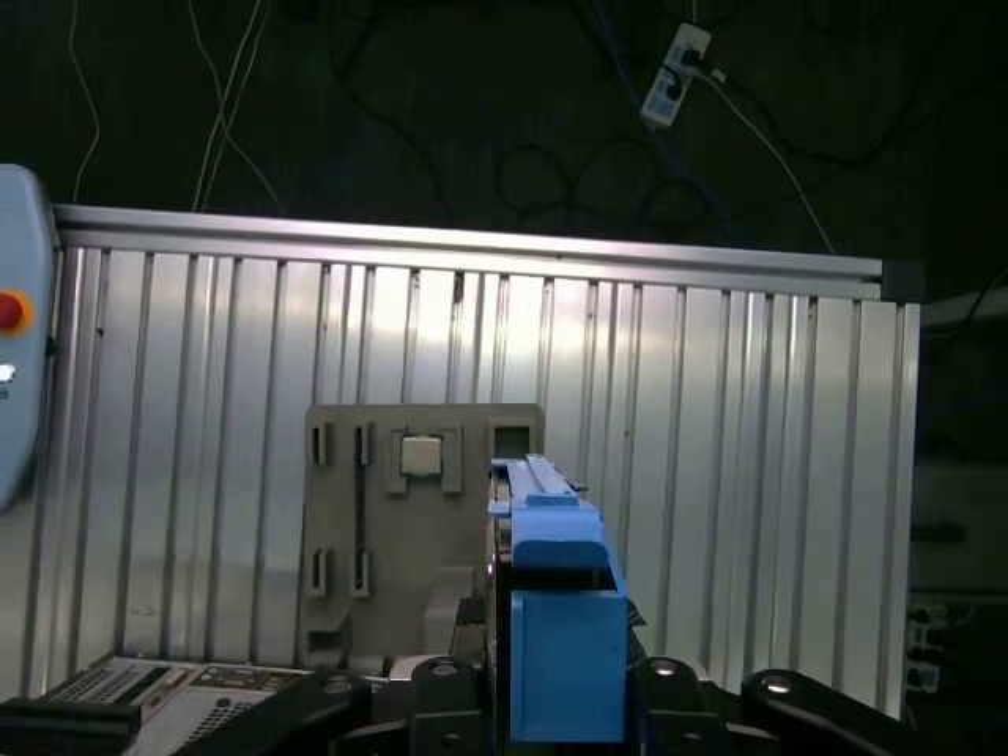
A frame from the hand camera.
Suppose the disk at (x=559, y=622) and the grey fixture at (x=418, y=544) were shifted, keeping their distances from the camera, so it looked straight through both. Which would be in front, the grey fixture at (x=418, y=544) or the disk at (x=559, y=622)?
the disk
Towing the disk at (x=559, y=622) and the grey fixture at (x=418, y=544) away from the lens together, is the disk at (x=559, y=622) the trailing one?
yes
